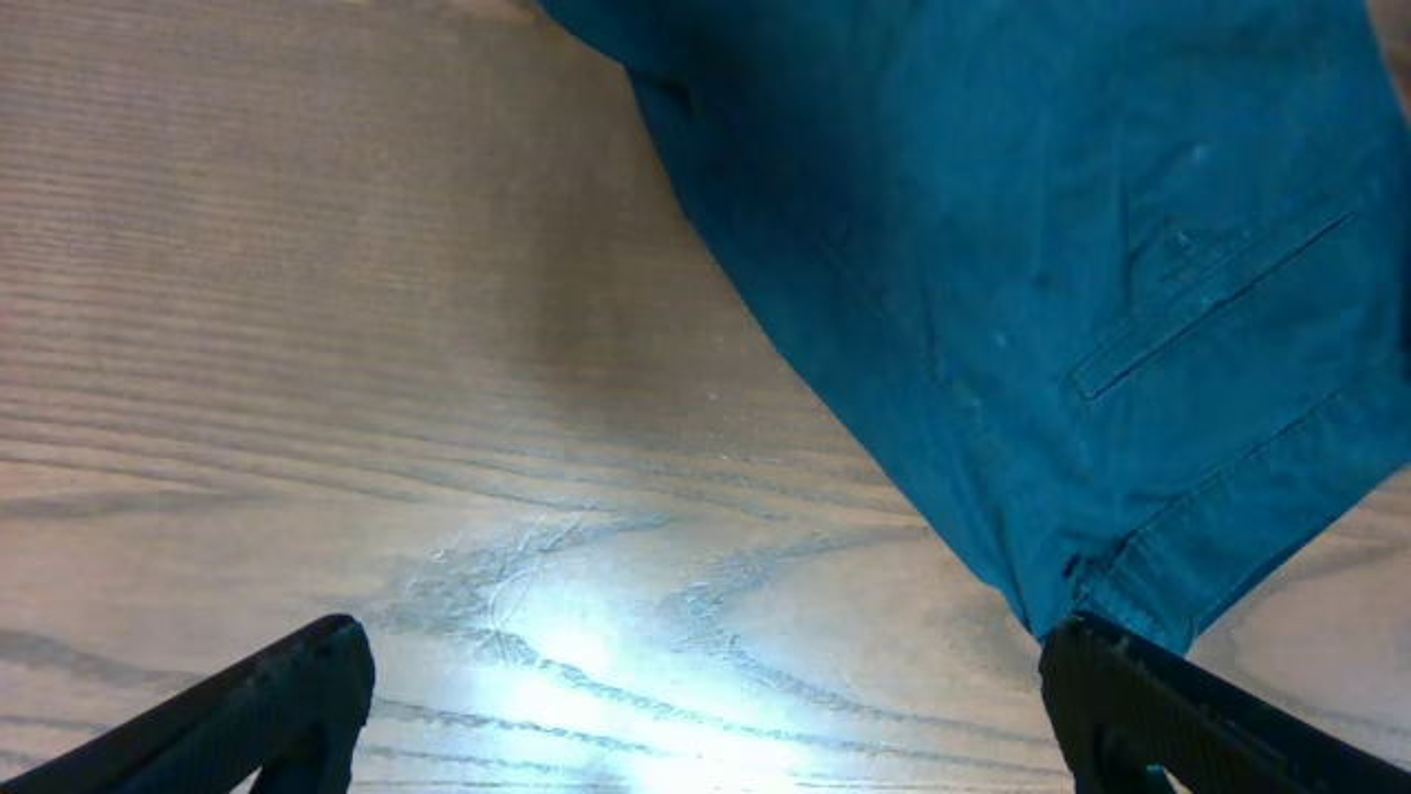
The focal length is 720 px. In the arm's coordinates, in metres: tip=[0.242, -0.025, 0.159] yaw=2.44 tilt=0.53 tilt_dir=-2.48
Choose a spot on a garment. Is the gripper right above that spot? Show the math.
Garment: at (1046, 206)
Spot straight below the gripper: (654, 516)
Error right in the image ≈ 0.153 m
Error up in the image ≈ 0.121 m
Image right, in the arm's axes = (cos(yaw), sin(yaw)) = (cos(2.44), sin(2.44)) = (-0.764, 0.645)
Image up, in the arm's axes = (-sin(yaw), cos(yaw)) = (-0.645, -0.764)
Move = error right × image right + error up × image up = 0.153 × (-0.764, 0.645) + 0.121 × (-0.645, -0.764) = (-0.195, 0.006) m
Goal = tip + move = (0.242, -0.025) + (-0.195, 0.006) = (0.047, -0.019) m
Length of the move = √((-0.195)² + 0.006²) = 0.195 m
Lined up (within 0.02 m)? 0.195 ≥ 0.02, so no
